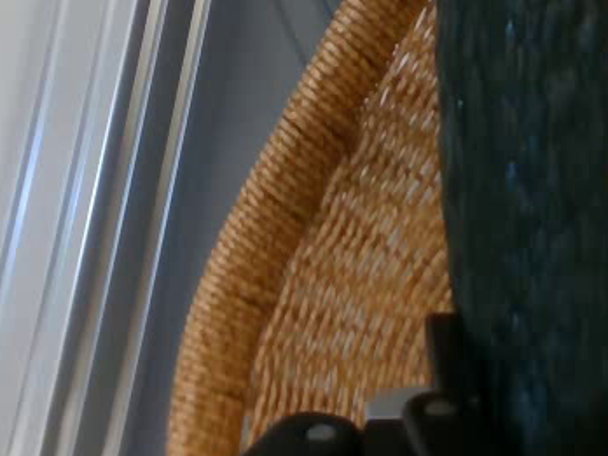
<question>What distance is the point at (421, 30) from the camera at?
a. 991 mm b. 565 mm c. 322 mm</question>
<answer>c</answer>
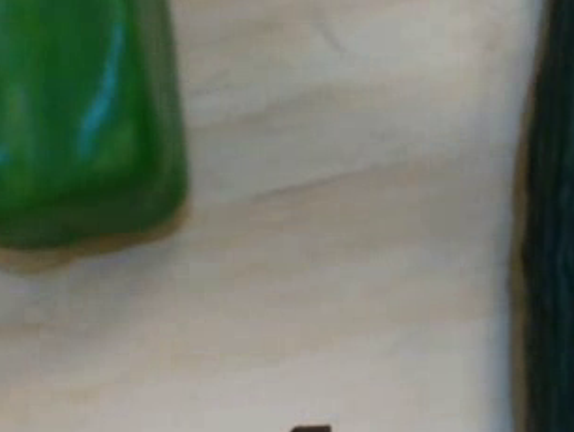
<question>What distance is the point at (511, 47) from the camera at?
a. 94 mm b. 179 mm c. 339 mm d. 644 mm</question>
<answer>c</answer>
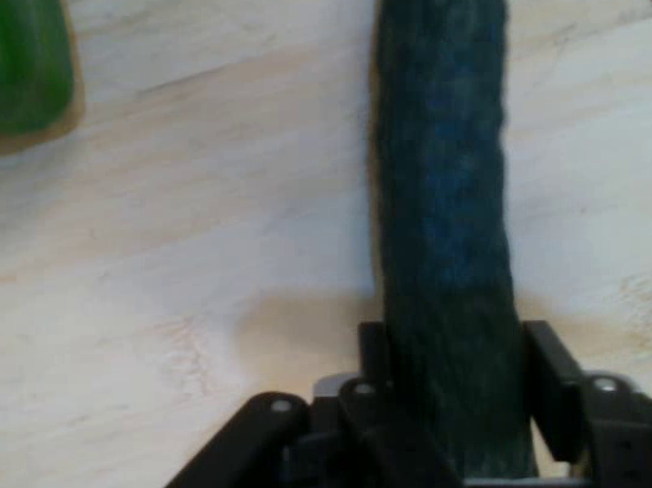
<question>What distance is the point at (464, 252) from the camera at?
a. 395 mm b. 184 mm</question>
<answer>b</answer>
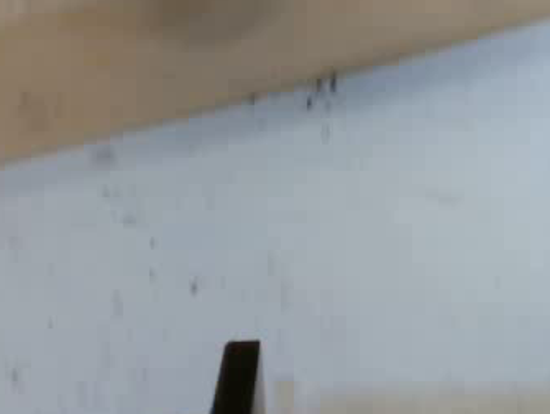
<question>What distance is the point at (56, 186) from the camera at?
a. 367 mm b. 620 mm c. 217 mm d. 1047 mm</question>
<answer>a</answer>
